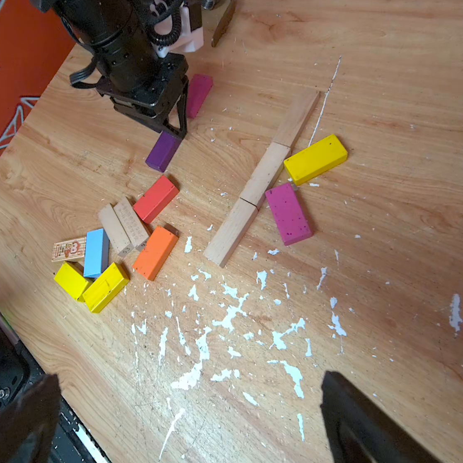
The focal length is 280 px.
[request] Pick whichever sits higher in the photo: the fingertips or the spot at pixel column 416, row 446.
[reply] the fingertips
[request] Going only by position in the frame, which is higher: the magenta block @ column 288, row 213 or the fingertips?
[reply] the magenta block @ column 288, row 213
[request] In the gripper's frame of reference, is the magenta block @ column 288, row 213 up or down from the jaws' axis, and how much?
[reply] 3.1 cm down
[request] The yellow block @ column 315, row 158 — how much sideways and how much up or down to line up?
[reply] 13.5 cm right; 1.6 cm up
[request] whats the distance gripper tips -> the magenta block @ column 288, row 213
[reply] 23.8 cm
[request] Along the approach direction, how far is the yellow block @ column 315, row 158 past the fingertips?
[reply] 24.8 cm
